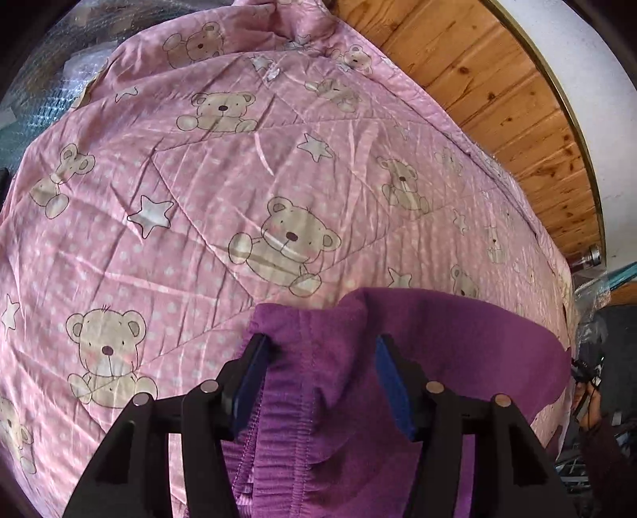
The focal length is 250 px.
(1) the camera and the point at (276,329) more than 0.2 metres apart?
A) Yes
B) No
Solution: B
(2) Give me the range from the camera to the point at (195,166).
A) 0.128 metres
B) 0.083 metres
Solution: A
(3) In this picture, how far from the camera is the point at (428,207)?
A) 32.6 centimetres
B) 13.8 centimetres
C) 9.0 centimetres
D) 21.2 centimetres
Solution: D
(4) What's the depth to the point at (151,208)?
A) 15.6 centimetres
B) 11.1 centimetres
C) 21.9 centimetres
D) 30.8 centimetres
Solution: B
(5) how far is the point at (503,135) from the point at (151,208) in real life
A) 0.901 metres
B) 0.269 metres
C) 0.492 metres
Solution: C
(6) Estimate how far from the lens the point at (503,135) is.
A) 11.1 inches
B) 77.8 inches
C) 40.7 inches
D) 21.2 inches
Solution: A
